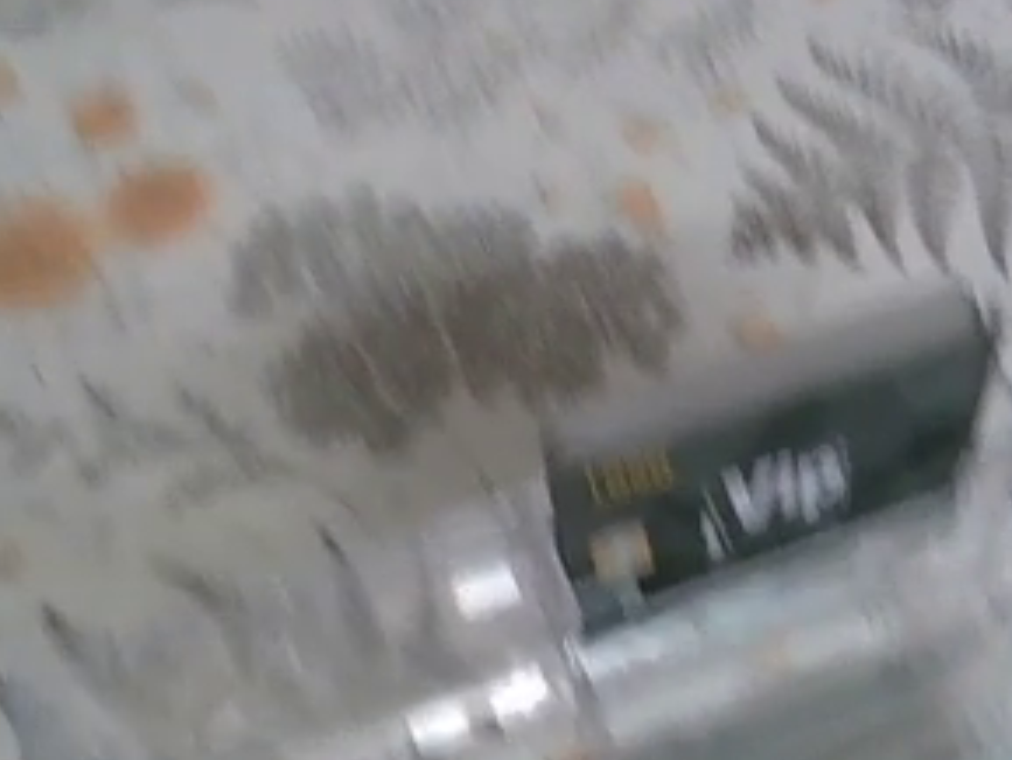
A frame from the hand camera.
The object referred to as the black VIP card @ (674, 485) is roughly 8.9cm long.
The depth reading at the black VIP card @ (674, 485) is 24.8cm.
